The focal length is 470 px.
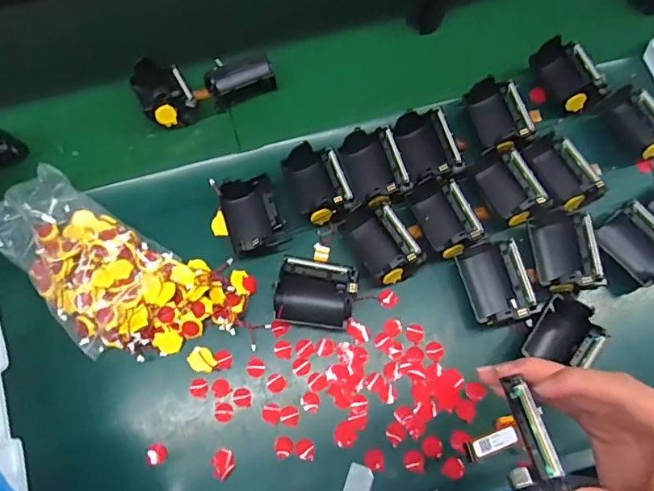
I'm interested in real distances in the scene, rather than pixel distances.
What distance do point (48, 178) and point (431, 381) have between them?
0.41 metres

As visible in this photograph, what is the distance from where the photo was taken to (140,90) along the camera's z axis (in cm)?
50.8

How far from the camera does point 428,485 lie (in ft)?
1.26

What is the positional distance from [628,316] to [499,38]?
0.43 m

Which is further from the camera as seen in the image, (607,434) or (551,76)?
(551,76)

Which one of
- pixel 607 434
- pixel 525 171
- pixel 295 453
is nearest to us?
pixel 607 434

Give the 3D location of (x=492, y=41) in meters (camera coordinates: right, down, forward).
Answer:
(0.236, -0.291, 0.669)

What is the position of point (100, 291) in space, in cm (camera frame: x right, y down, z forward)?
(-20.3, 4.1, 42.1)

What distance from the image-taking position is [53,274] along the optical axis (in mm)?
430

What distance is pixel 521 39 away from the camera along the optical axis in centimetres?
63.6

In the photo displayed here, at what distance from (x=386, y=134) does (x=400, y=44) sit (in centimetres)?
38.0

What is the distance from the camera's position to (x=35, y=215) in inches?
16.47

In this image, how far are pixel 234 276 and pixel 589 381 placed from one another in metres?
0.29

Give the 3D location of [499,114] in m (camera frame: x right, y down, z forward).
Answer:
(0.175, -0.133, 0.475)

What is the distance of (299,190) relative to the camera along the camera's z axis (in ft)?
1.49

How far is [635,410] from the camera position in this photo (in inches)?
9.95

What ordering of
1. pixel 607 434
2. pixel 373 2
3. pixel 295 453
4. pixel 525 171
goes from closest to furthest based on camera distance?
1. pixel 607 434
2. pixel 295 453
3. pixel 525 171
4. pixel 373 2

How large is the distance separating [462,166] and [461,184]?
0.02 metres

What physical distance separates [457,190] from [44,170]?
15.46 inches

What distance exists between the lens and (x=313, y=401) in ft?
1.33

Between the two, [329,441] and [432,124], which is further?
[432,124]

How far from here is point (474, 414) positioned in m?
0.40

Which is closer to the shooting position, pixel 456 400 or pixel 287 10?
pixel 456 400
